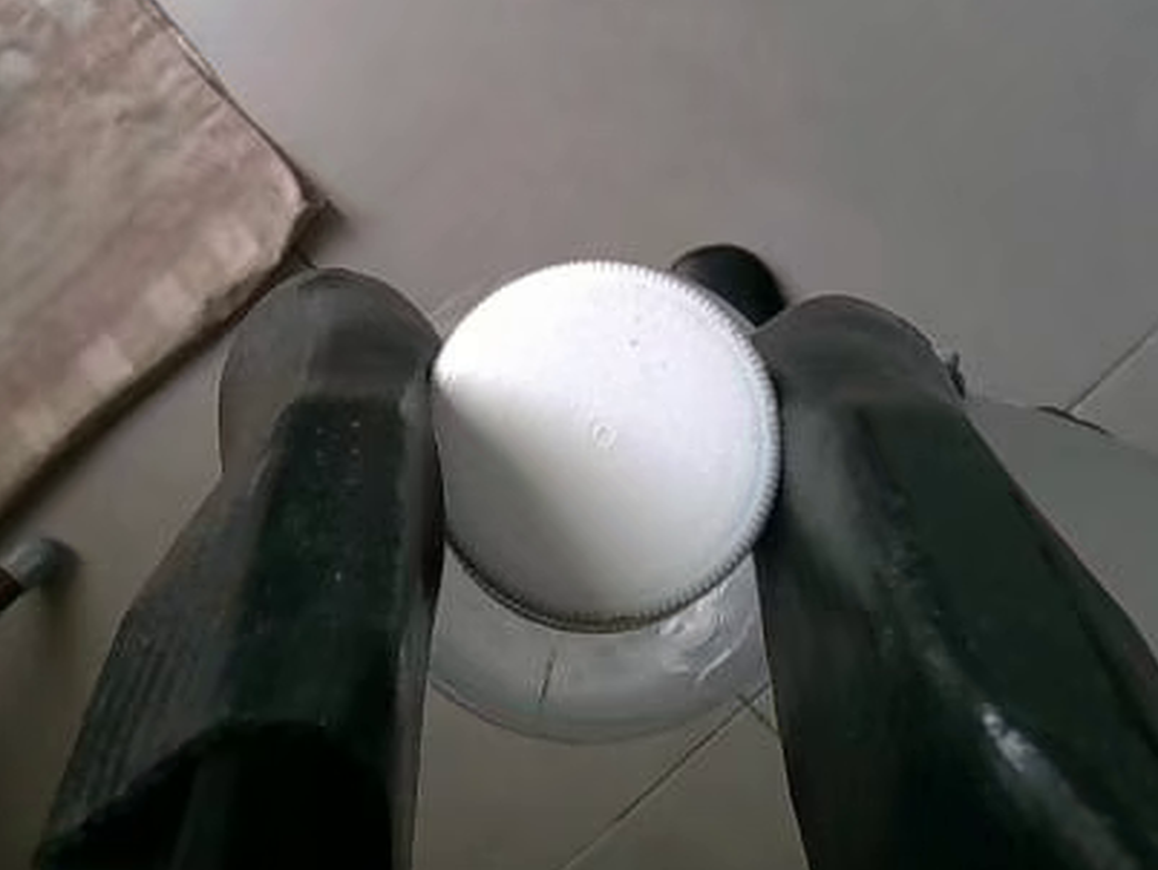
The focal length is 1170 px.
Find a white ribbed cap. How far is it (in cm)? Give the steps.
Location: (606, 410)
Edge pixels: (585, 262), (630, 622)
Size in pixels = √((630 − 585)² + (622 − 262)²) = 363 px
Actual size ≈ 2.6 cm
Depth = focal length × actual size / size in pixels = 1170 × 2.6 / 363 = 8.4 cm
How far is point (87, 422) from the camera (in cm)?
68.0
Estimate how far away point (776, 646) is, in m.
0.09
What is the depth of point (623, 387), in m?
0.09
